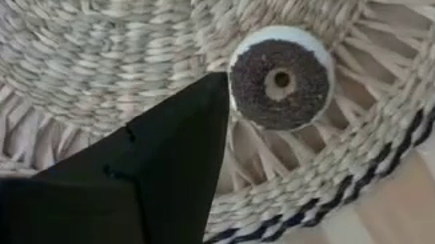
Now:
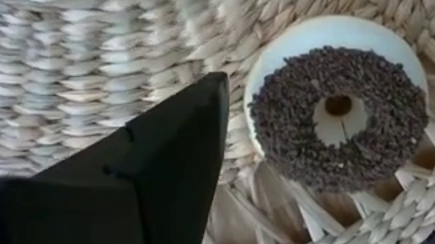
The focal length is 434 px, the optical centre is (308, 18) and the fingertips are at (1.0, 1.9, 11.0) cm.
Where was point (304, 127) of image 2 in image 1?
[258, 85]
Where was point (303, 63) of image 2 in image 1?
[259, 48]
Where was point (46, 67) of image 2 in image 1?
[112, 57]
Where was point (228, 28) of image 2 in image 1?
[221, 35]
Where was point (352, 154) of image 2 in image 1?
[286, 103]
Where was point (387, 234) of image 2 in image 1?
[315, 176]
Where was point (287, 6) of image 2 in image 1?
[256, 23]
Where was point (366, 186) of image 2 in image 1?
[292, 124]
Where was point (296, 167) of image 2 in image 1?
[253, 109]
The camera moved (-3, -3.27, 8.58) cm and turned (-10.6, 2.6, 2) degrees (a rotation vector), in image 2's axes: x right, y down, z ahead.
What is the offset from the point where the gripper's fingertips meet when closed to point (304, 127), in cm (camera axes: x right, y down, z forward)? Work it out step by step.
Same point in image 1: (258, 85)
Lens distortion: small
Corrected for the turn = (258, 85) rotated by (10.6, -2.6, -2) degrees = (240, 6)
Disparity in y = 6 − 127 = -121 px
Pixels from centre = 6 − 18 = -12 px
Depth = (focal length × move down − pixels from centre × move ahead) / disparity = (434 × (-3.27) − (-12) × 8.58) / (-121) = (-1419.18 − (-102.96)) / (-121) = -1316.22 / (-121) = 10.9 cm
Right of the camera = (x − centre x) × depth / focal length = (304 − 308) × 10.9 / 434 = -0.1 cm
Down from the camera = (y − centre y) × depth / focal length = (127 − 18) × 10.9 / 434 = 2.7 cm
From the fingertips = (right, down, depth) − fingertips = (-0.1, 2.7, 10.9) − (1.0, 1.9, 11.0) = (-1.1, 0.8, -0.1) cm
Between the fingers? yes
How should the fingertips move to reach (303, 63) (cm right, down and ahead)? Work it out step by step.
Same point in image 1: (259, 48)
Lens distortion: small
Corrected for the turn = (259, 48) rotated by (10.6, -2.6, -2) degrees = (238, -31)
Disparity in y = -31 − 63 = -94 px
Pixels from centre = -31 − 18 = -49 px
Depth = (focal length × move down − pixels from centre × move ahead) / disparity = (434 × (-3.27) − (-49) × 8.58) / (-94) = (-1419.18 − (-420.42)) / (-94) = -998.76 / (-94) = 10.6 cm
Right of the camera = (x − centre x) × depth / focal length = (303 − 308) × 10.6 / 434 = -0.1 cm
Down from the camera = (y − centre y) × depth / focal length = (63 − 18) × 10.6 / 434 = 1.1 cm
From the fingertips = (right, down, depth) − fingertips = (-0.1, 1.1, 10.6) − (1.0, 1.9, 11.0) = (-1.1, -0.8, -0.4) cm
Between the fingers? yes
